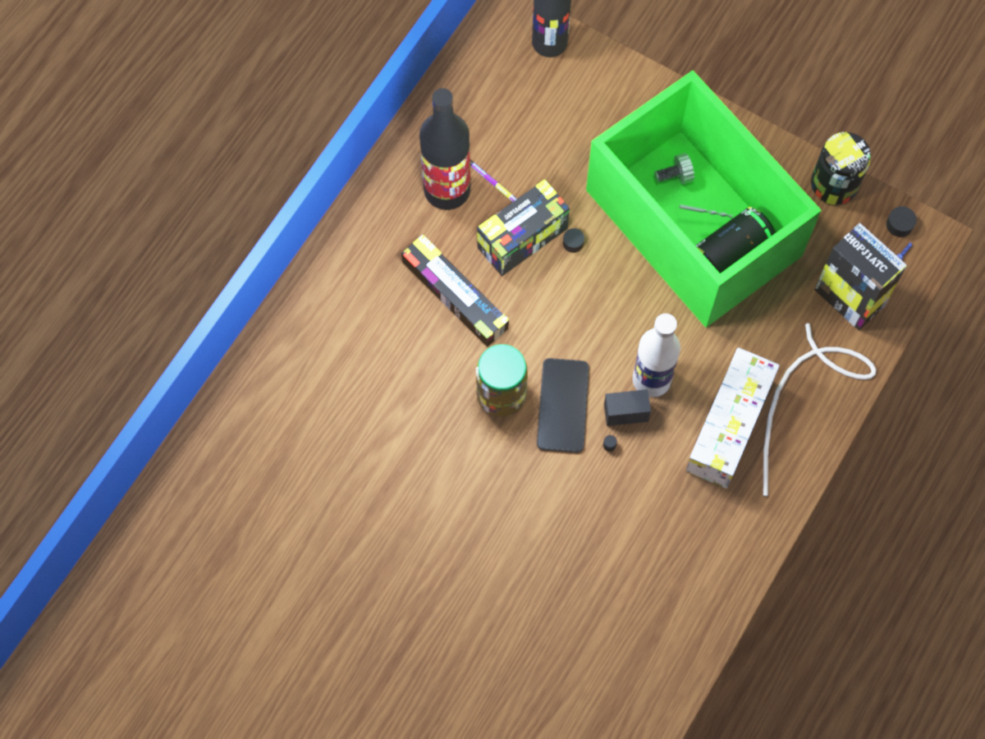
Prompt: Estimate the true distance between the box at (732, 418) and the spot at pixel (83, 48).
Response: That's roughly 1.79m.

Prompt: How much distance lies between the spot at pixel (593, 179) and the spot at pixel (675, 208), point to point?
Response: They're about 0.15m apart.

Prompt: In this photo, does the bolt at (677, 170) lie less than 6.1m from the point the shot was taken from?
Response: yes

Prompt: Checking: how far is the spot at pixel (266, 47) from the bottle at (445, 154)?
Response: Approximately 1.19m.

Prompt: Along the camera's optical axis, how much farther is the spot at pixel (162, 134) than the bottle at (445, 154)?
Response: Around 0.99m deeper.

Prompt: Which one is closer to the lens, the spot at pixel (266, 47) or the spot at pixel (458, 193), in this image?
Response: The spot at pixel (458, 193), by the look of it.

